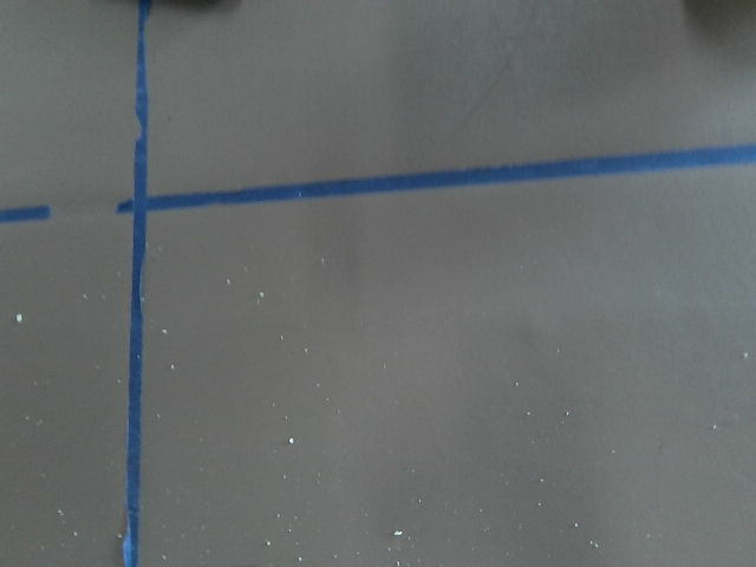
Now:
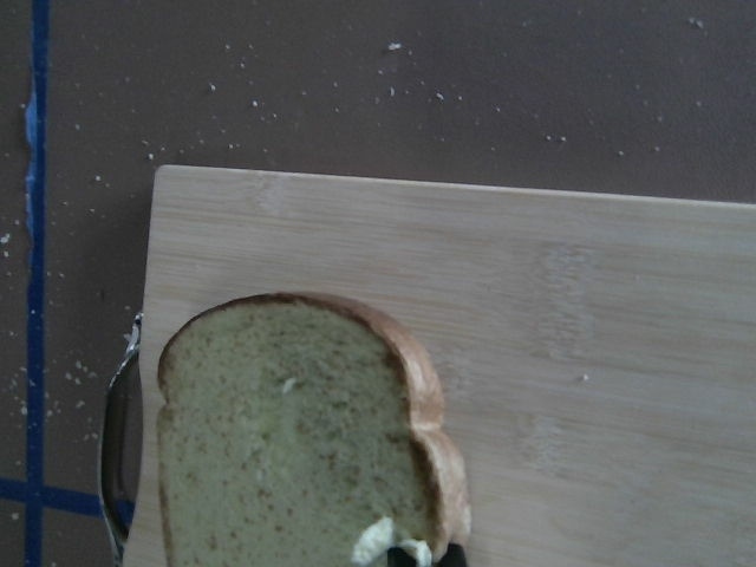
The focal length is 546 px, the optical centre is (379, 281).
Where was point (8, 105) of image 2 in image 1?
[113, 536]
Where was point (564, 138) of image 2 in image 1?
out of view
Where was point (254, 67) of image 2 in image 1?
[304, 536]
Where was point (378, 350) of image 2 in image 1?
out of view
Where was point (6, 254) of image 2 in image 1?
out of view
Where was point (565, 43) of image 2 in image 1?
[519, 548]
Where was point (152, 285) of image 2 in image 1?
out of view
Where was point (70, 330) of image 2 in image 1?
out of view
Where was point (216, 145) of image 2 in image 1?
out of view
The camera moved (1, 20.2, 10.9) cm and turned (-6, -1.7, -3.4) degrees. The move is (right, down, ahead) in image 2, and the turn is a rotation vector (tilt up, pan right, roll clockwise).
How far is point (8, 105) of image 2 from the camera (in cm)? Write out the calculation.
In image 1: (113, 536)
Lens distortion: small
Without the rotation = (113, 536) rotated by (6, 1.7, 3.4) degrees = (131, 452)
Parallax in y = 452 - 105 = 347 px
Pixels from centre = 452 - 281 = 171 px
Depth = (focal length · move down - pixels from centre · move ahead) / parallax = (546 · 20.2 - 171 · 10.9) / 347 = (11029.2 - 1863.9) / 347 = 9165.3 / 347 = 26.4 cm
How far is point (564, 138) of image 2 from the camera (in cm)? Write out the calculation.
In image 1: out of view, so can't triangulate
Estimated depth ≈ 19.6 cm
